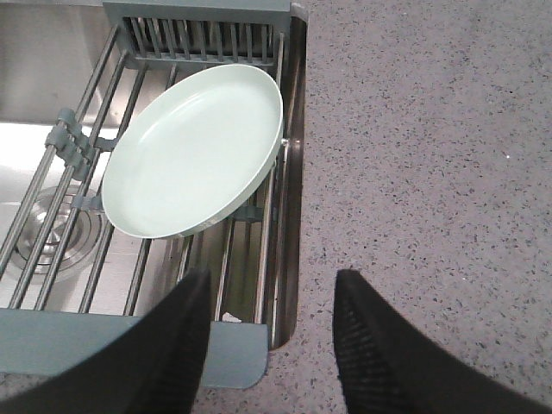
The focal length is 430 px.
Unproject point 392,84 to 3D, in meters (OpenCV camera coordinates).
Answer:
(0.102, -0.095, 0.376)

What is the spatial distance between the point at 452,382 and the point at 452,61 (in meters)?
0.381

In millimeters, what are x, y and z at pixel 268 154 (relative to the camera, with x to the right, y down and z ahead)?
(-6, -30, 326)

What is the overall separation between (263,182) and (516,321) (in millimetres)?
208

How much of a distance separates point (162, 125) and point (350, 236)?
0.747 feet

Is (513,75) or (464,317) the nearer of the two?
(464,317)

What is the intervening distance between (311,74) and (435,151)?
0.130 meters

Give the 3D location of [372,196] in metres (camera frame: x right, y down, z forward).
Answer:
(0.070, 0.002, 0.312)

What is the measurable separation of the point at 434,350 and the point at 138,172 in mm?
358

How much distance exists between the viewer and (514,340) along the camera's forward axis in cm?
25.3

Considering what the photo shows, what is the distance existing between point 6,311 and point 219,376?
0.463 ft

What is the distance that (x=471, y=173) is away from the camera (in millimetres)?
321

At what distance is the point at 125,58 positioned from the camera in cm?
48.2

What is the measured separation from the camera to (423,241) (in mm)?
291

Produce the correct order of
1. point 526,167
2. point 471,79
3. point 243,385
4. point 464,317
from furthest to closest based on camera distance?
1. point 471,79
2. point 526,167
3. point 464,317
4. point 243,385

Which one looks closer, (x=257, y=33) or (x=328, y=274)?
(x=328, y=274)

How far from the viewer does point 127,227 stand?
0.346 m

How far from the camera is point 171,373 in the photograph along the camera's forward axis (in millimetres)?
74

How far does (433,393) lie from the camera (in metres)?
0.064

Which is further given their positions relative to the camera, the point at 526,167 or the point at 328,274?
the point at 526,167

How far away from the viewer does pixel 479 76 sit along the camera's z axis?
380 millimetres

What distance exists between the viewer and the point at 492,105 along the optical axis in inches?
14.18

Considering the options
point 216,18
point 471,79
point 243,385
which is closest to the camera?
point 243,385
